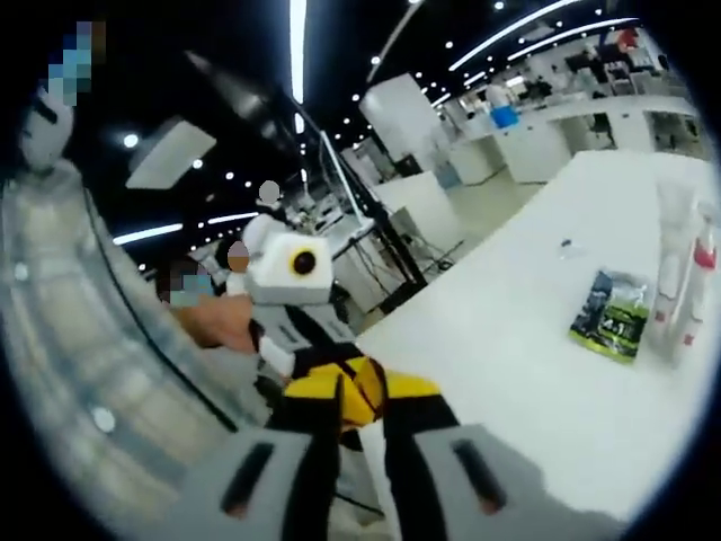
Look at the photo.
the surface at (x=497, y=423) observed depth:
0.19 metres
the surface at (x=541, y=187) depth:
1.95 metres
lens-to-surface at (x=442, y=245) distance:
2.02 metres
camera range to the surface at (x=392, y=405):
0.08 metres
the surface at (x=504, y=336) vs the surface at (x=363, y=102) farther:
the surface at (x=363, y=102)
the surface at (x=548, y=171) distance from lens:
1.82 metres
